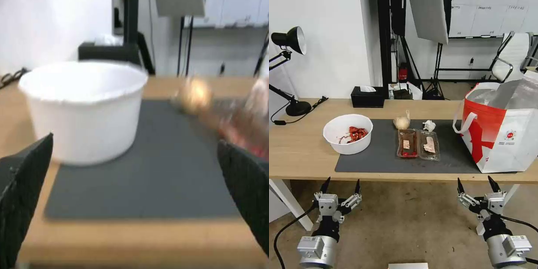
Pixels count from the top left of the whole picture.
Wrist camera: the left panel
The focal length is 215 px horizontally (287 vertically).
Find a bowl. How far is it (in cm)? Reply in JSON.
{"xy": [82, 106], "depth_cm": 30.5}
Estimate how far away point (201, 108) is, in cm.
51.0
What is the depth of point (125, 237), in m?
0.260
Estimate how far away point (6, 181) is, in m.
0.086
